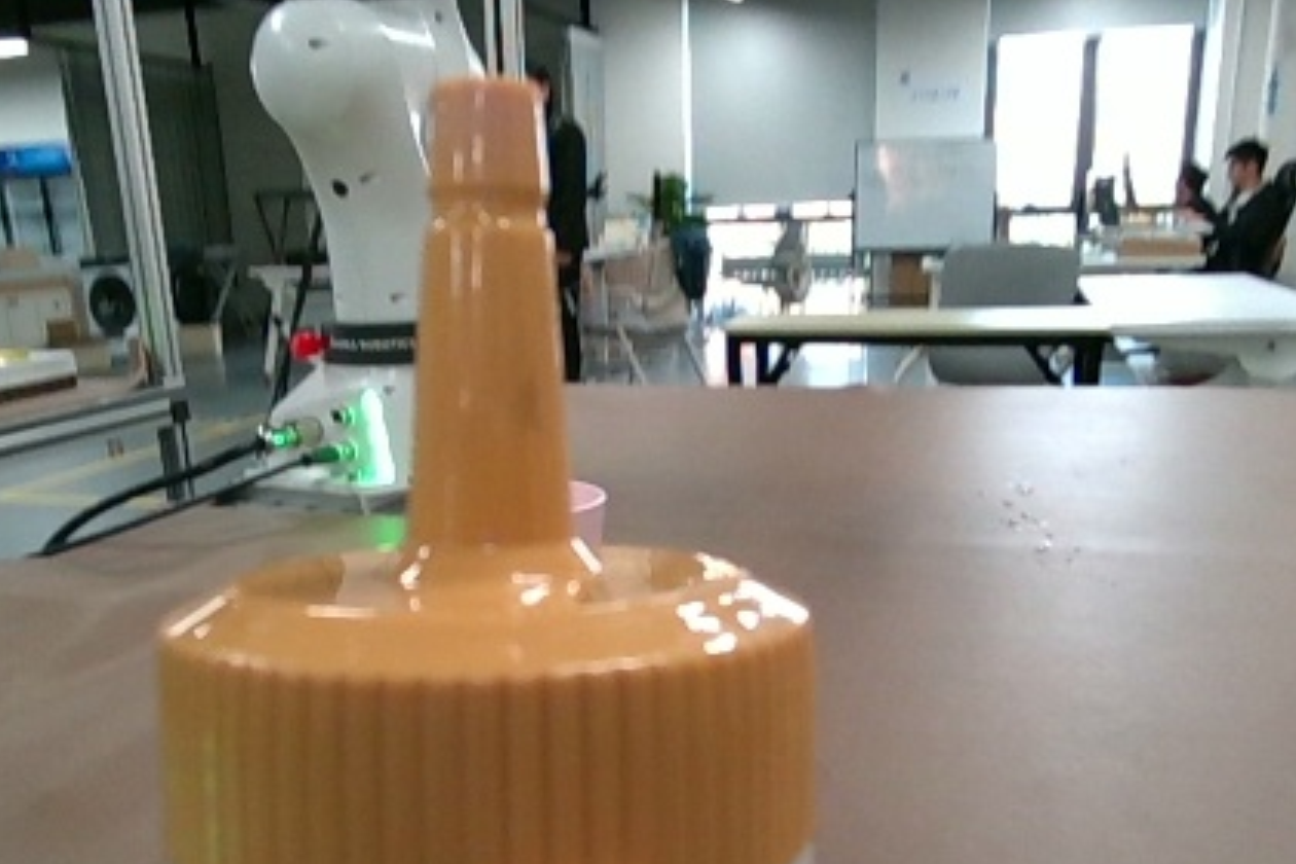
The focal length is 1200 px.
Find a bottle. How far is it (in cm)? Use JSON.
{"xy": [489, 766], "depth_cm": 6.6}
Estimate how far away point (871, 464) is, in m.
1.115
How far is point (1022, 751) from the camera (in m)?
0.521
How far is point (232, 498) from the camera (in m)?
1.036
